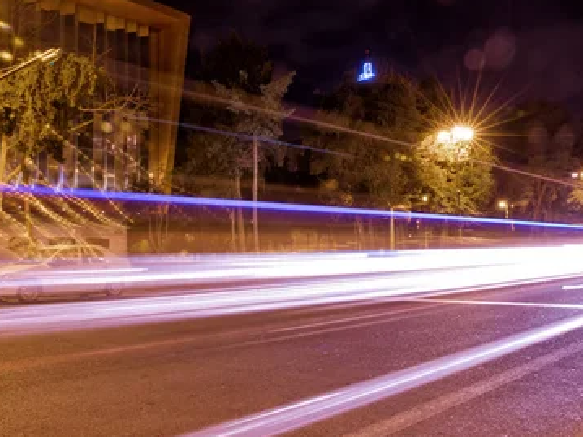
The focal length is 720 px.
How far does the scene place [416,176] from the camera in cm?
4517

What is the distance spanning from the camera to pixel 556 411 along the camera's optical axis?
7.10 metres

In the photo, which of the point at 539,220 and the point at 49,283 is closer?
the point at 49,283

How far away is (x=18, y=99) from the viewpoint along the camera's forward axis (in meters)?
24.4

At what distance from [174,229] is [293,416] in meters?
37.2

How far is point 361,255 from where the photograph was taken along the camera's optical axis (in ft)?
115

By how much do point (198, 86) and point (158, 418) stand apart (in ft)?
123

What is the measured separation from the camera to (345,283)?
23.3 m

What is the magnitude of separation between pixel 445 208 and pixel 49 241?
86.5 ft

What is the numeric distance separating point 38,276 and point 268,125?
24.2 meters

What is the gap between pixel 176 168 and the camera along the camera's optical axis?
43.6 m

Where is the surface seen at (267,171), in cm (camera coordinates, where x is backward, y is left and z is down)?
(-4657, 159, -302)

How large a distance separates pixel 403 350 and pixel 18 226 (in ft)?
87.8

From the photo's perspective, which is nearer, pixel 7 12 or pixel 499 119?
pixel 7 12

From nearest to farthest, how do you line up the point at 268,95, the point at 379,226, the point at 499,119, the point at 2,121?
the point at 2,121
the point at 268,95
the point at 379,226
the point at 499,119

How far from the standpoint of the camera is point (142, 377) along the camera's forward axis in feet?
26.7

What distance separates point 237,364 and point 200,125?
34.8 metres

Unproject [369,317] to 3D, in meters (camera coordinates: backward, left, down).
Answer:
(-14.27, -1.52, 1.94)

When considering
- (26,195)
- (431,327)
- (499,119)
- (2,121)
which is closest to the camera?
(431,327)

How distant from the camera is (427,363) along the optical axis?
9464mm

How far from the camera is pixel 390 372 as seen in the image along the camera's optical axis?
28.7 feet

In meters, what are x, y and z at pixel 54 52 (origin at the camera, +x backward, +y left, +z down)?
(-22.63, 7.54, -5.27)

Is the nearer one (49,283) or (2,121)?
(49,283)
